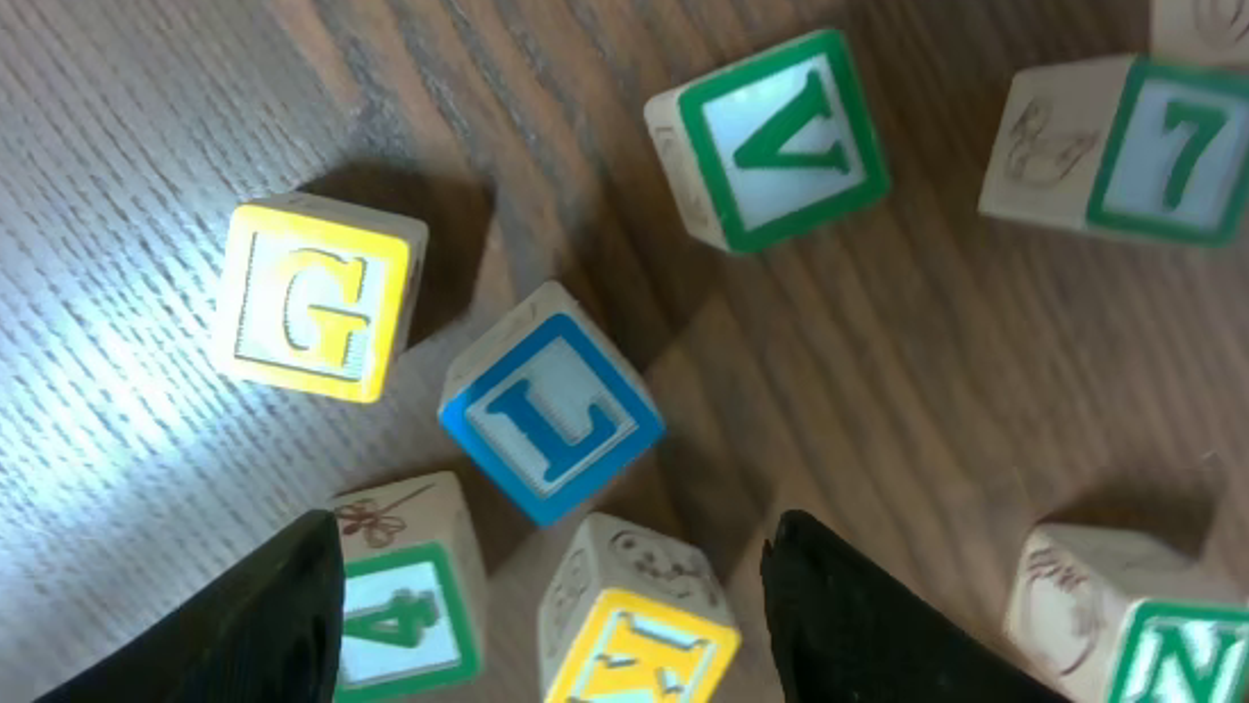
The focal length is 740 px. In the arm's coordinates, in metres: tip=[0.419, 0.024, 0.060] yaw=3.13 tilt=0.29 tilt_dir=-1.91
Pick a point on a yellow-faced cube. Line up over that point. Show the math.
Yellow-faced cube: at (638, 624)
Going straight down, the gripper lands at: (523, 443)
Offset right in the image ≈ 0.022 m
Offset up in the image ≈ -0.037 m
Image right, in the arm's axes = (cos(yaw), sin(yaw)) = (cos(3.13), sin(3.13)) = (-1.000, 0.012)
Image up, in the arm's axes = (-sin(yaw), cos(yaw)) = (-0.012, -1.000)
Move = offset right * image right + offset up * image up = 0.022 * (-1.000, 0.012) + (-0.037) * (-0.012, -1.000) = (-0.022, 0.037) m
Goal = tip + move = (0.419, 0.024) + (-0.022, 0.037) = (0.397, 0.061) m
Distance to move = sqrt((-0.022)^2 + 0.037^2) = 0.043 m
Lined up already (within 0.02 m)? 0.043 >= 0.02, so no
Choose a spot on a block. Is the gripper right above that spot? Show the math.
Block: at (551, 417)
Going straight down, the gripper lands at: (523, 443)
Offset right in the image ≈ 0.005 m
Offset up in the image ≈ 0.005 m
Image right, in the arm's axes = (cos(yaw), sin(yaw)) = (cos(3.13), sin(3.13)) = (-1.000, 0.012)
Image up, in the arm's axes = (-sin(yaw), cos(yaw)) = (-0.012, -1.000)
Move = offset right * image right + offset up * image up = 0.005 * (-1.000, 0.012) + 0.005 * (-0.012, -1.000) = (-0.005, -0.005) m
Goal = tip + move = (0.419, 0.024) + (-0.005, -0.005) = (0.414, 0.019) m
Distance to move = sqrt((-0.005)^2 + (-0.005)^2) = 0.007 m
Lined up (within 0.02 m)? 0.007 < 0.02, so yes
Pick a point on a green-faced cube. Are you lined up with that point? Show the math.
Green-faced cube: at (763, 135)
Going straight down, the gripper lands at: (523, 443)
Offset right in the image ≈ 0.040 m
Offset up in the image ≈ 0.055 m
Image right, in the arm's axes = (cos(yaw), sin(yaw)) = (cos(3.13), sin(3.13)) = (-1.000, 0.012)
Image up, in the arm's axes = (-sin(yaw), cos(yaw)) = (-0.012, -1.000)
Move = offset right * image right + offset up * image up = 0.040 * (-1.000, 0.012) + 0.055 * (-0.012, -1.000) = (-0.041, -0.055) m
Goal = tip + move = (0.419, 0.024) + (-0.041, -0.055) = (0.378, -0.031) m
Distance to move = sqrt((-0.041)^2 + (-0.055)^2) = 0.069 m
Lined up (within 0.02 m)? 0.069 >= 0.02, so no
